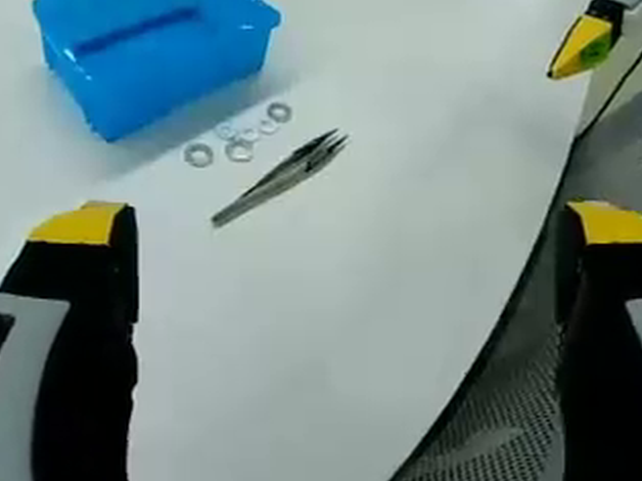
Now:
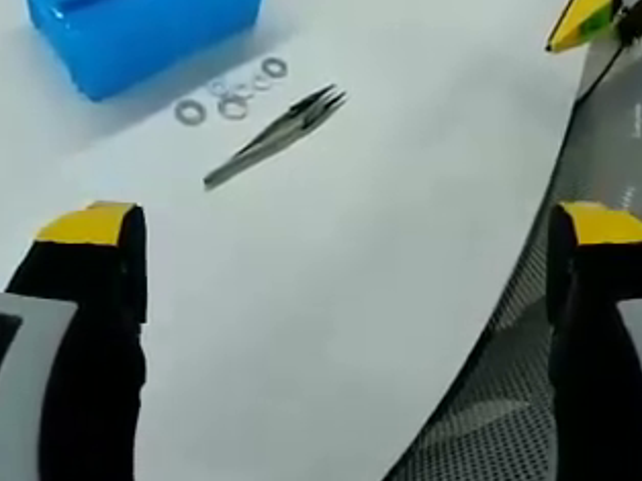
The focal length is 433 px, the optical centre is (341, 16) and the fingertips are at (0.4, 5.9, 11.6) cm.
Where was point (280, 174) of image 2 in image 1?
[285, 213]
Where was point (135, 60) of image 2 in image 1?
[146, 103]
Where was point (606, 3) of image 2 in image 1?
[606, 30]
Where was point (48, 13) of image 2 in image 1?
[61, 55]
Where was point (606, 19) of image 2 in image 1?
[606, 47]
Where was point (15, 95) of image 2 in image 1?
[31, 133]
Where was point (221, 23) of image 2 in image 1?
[229, 69]
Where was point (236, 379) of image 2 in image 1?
[237, 402]
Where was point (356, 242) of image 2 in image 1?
[356, 276]
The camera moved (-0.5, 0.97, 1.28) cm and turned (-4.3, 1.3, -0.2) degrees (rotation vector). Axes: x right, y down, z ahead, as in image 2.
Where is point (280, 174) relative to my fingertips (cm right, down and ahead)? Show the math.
Same point in image 1: (285, 213)
Lens distortion: too large to triangulate
Depth by eye ~ 23.5 cm
Right of the camera ~ -3.5 cm
Down from the camera ~ 9.0 cm
From the fingertips = (right, down, depth) - fingertips = (-3.5, 9.0, 23.5) - (0.4, 5.9, 11.6) = (-3.9, 3.1, 11.9) cm
Between the fingers? no
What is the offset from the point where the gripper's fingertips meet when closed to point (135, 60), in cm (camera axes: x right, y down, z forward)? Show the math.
Same point in image 1: (146, 103)
Lens distortion: too large to triangulate
Depth by eye ~ 24.5 cm
Right of the camera ~ -12.7 cm
Down from the camera ~ 2.7 cm
From the fingertips = (right, down, depth) - fingertips = (-12.7, 2.7, 24.5) - (0.4, 5.9, 11.6) = (-13.1, -3.2, 12.9) cm
Between the fingers? no
